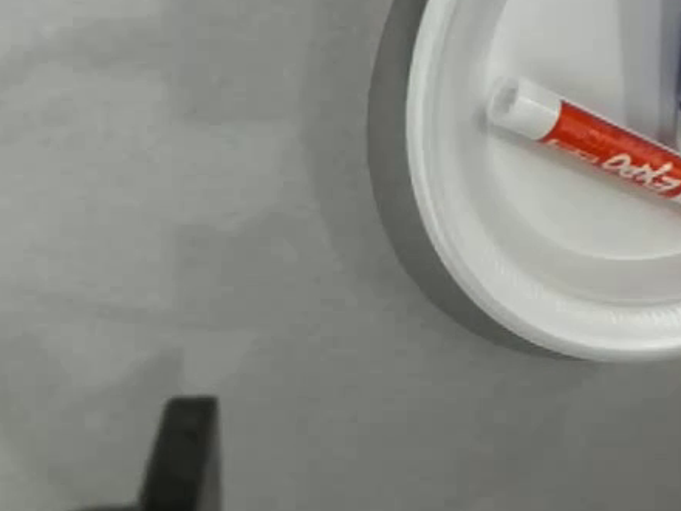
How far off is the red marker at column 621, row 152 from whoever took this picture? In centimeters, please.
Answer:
approximately 41.3 centimeters
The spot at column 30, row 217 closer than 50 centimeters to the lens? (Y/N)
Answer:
Y
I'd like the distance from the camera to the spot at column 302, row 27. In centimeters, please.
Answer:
approximately 37.9 centimeters
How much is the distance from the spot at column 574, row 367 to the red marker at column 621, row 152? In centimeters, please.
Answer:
approximately 10.6 centimeters
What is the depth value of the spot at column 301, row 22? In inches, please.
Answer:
approximately 14.9 inches
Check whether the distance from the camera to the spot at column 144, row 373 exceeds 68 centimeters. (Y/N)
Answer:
N
